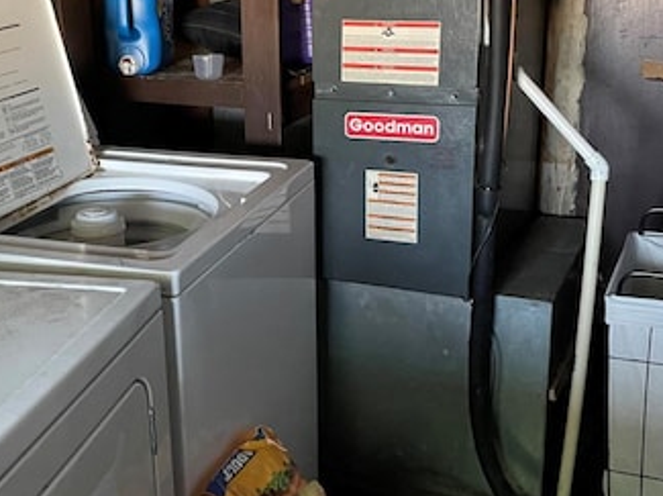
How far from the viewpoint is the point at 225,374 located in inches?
65.1

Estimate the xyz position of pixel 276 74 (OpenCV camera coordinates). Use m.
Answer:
(-0.12, -0.38, 2.11)

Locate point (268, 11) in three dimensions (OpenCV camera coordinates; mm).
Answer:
(-138, -518, 2083)

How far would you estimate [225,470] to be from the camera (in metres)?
1.61

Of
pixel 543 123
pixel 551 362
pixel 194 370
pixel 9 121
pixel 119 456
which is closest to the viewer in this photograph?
pixel 119 456

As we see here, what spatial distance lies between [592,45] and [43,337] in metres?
1.88

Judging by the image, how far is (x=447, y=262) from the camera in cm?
208

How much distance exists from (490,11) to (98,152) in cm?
89

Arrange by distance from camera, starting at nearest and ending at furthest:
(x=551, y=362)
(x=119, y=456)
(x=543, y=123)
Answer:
1. (x=119, y=456)
2. (x=551, y=362)
3. (x=543, y=123)

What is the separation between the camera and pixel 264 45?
6.91ft

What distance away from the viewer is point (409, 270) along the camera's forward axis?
213cm

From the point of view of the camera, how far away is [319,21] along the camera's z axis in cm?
199

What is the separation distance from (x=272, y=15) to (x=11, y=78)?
0.58 m

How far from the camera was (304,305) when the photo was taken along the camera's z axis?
6.82 ft

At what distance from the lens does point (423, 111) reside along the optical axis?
198cm

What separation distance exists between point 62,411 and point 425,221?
1.10 m

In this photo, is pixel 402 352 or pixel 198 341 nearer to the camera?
pixel 198 341

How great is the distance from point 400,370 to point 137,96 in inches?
35.2

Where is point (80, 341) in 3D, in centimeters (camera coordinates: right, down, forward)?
(-32, 12, 121)

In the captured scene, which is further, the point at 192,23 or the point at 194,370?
the point at 192,23

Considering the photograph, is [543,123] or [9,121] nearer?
[9,121]

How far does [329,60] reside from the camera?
202 cm

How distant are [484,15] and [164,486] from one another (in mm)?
1082
